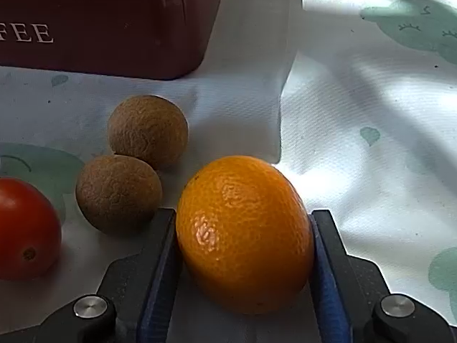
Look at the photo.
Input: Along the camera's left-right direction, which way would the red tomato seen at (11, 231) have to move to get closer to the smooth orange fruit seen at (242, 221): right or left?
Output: Right.
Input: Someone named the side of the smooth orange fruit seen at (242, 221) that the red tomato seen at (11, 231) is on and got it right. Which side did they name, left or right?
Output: Left.
